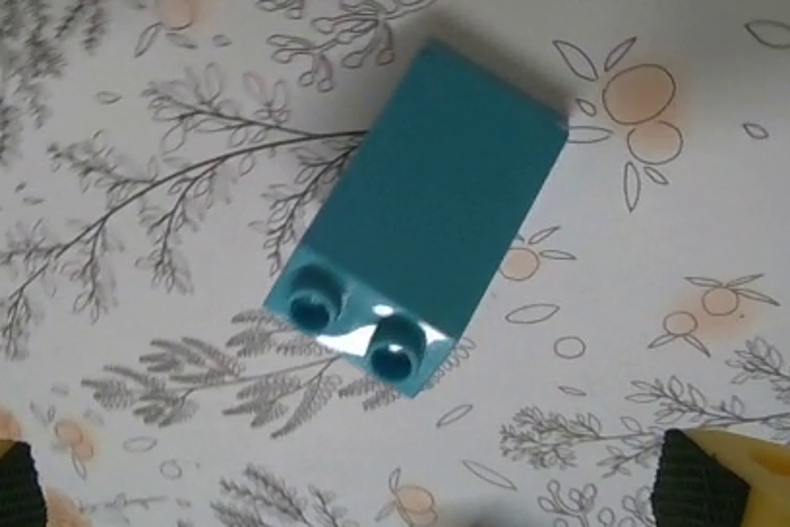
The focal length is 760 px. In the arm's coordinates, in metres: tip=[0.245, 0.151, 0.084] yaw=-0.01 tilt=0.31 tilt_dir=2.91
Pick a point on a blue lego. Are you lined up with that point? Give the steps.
Blue lego: at (423, 217)
Spot straight below the gripper: (410, 319)
Error right in the image ≈ 0.000 m
Error up in the image ≈ 0.014 m
Image right, in the arm's axes = (cos(yaw), sin(yaw)) = (cos(-0.01), sin(-0.01)) = (1.000, -0.010)
Image up, in the arm's axes = (-sin(yaw), cos(yaw)) = (0.010, 1.000)
Move = error right × image right + error up × image up = 0.000 × (1.000, -0.010) + 0.014 × (0.010, 1.000) = (0.000, 0.014) m
New position = tip + move = (0.245, 0.151) + (0.000, 0.014) = (0.245, 0.165) m
Length of the move = √(0.000² + 0.014²) = 0.014 m
Lined up (within 0.02 m)? 0.014 < 0.02, so yes
